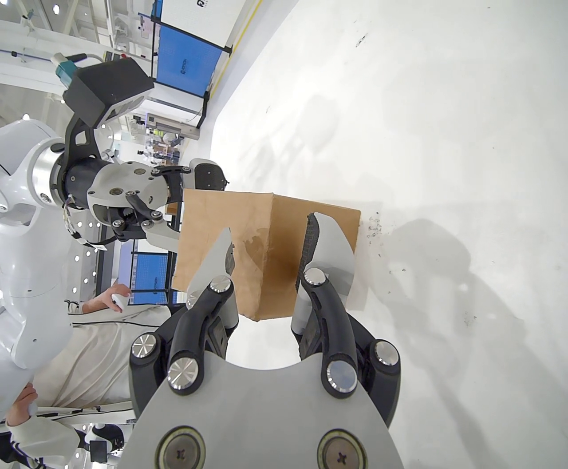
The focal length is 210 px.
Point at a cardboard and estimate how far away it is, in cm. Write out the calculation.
Pixel: (267, 225)
Endpoints: (255, 319), (273, 194)
Size in the image = √((273 - 255)² + (319 - 194)²) = 126 px
Physical size ≈ 7.6 cm
Distance from the camera = focal length × physical size / size in the image = 210 × 7.6 / 126 = 12.7 cm
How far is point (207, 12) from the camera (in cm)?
204.7
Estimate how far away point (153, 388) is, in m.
0.061
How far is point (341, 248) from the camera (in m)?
0.095
